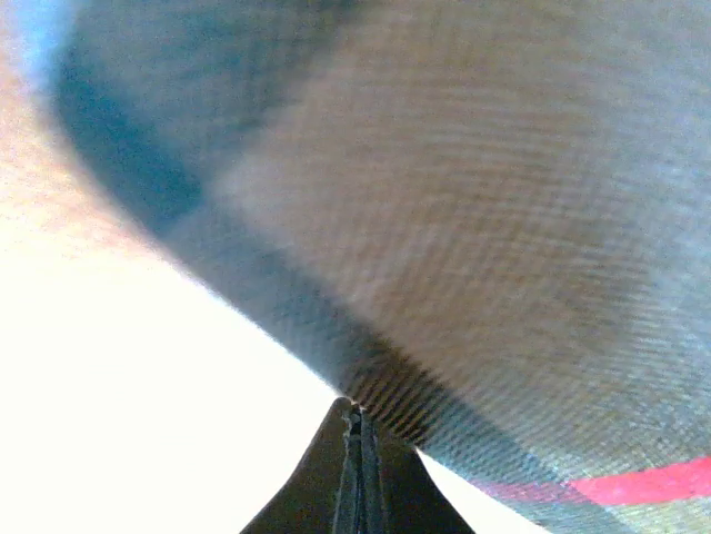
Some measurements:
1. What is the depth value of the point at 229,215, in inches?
3.0 in
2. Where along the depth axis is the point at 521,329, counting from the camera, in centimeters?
8.6 cm
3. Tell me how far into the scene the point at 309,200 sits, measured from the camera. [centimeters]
7.5 cm
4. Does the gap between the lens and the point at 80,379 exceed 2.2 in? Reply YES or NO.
YES
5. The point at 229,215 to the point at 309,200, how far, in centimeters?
1.4 cm
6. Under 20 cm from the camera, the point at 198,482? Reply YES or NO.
YES
